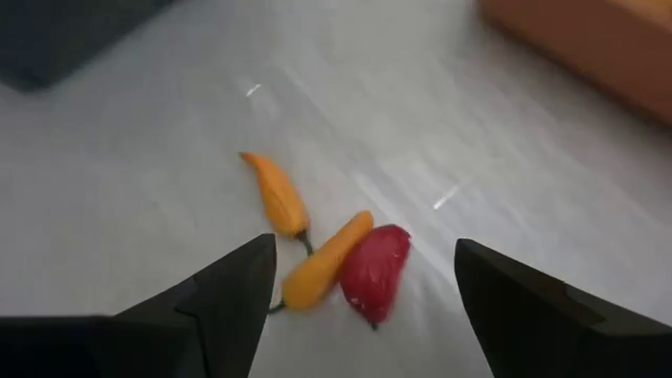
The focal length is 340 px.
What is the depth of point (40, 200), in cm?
18.9
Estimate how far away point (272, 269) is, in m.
0.10
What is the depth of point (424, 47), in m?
0.20
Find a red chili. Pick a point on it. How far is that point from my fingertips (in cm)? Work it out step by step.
Where the fingertips would meet: pixel (370, 248), depth ≈ 10.9 cm
Red chili: pixel (374, 263), depth ≈ 13.9 cm
Forward = object depth - fingertip depth = 13.9 - 10.9 = 3.0 cm
Right of the fingertips ≈ 0.4 cm
Down from the fingertips ≈ 1.1 cm
Straight-line distance = sqrt(forward^2 + right^2 + down^2) = sqrt(3.0^2 + 0.4^2 + 1.1^2) = 3.2 cm
